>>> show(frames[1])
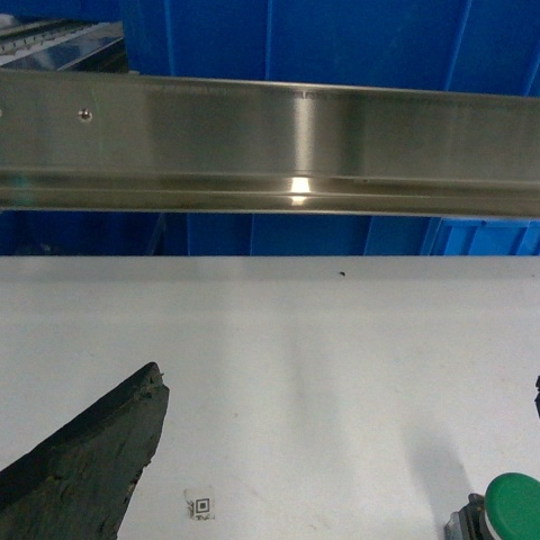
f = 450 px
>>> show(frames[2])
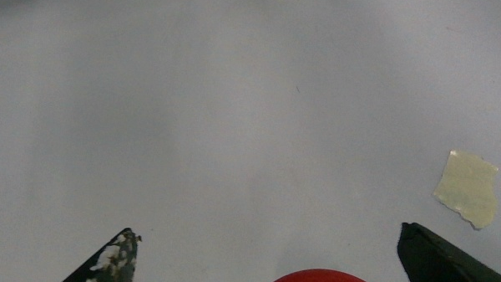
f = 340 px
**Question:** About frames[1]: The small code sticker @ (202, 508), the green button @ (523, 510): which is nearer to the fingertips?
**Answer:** The green button.

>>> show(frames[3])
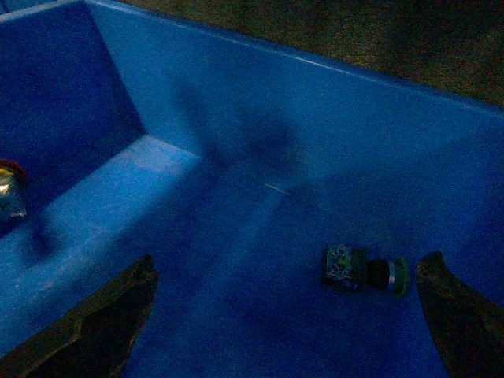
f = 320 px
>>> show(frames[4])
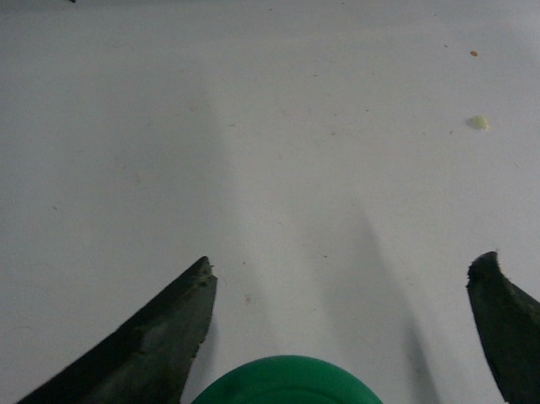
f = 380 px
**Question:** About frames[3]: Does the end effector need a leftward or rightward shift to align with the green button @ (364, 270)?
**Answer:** Right.

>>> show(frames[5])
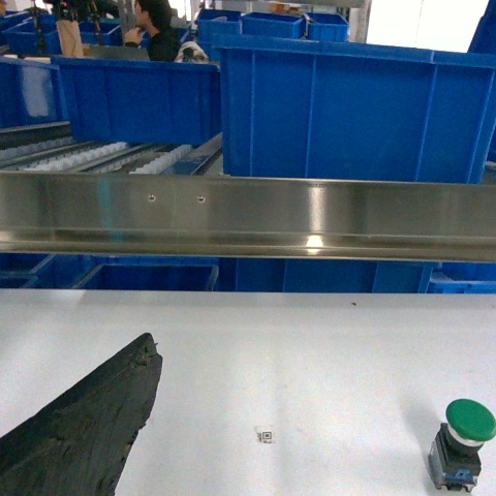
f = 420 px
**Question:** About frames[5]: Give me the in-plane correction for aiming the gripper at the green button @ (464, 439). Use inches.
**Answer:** 4.8 inches right / 8.1 inches down.

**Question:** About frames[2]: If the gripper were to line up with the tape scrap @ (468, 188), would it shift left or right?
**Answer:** Right.

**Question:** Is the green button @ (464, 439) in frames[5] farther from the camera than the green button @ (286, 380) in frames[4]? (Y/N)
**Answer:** Y.

